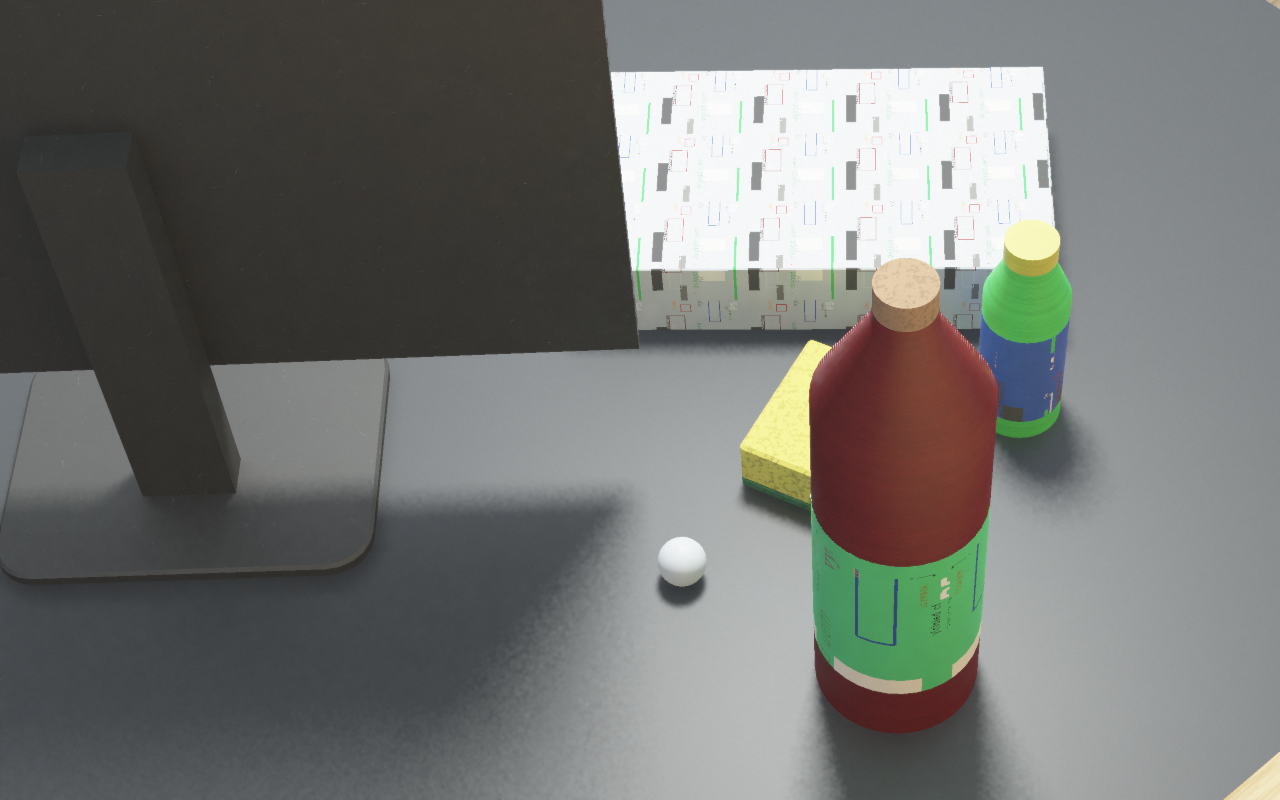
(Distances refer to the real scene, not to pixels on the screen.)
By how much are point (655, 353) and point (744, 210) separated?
10.2 cm

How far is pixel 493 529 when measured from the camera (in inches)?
53.74

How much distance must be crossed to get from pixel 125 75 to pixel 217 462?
278mm

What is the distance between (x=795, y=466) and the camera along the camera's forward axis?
4.374ft

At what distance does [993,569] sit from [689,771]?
0.210 metres

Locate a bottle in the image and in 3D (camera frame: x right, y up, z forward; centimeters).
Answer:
[900,507], at (12.1, -5.0, 110.5)

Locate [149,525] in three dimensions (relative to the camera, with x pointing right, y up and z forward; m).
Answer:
(-0.283, -0.072, 1.371)

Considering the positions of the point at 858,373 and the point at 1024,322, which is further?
the point at 1024,322

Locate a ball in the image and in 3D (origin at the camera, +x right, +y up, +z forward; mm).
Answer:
[682, 561], at (23, -89, 1311)

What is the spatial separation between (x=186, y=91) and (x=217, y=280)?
0.140 m

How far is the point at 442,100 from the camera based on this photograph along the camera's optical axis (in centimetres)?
117.1

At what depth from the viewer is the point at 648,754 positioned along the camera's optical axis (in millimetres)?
1265

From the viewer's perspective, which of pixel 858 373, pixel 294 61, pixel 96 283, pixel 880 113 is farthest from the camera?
pixel 880 113

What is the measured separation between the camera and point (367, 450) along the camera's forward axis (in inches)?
54.91

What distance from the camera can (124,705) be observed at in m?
1.307

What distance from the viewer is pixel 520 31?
113.5cm

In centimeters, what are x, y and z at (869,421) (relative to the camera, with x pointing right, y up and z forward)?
(10.4, -1.0, 107.8)

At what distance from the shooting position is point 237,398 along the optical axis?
4.680ft

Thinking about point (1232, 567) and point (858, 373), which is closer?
point (858, 373)
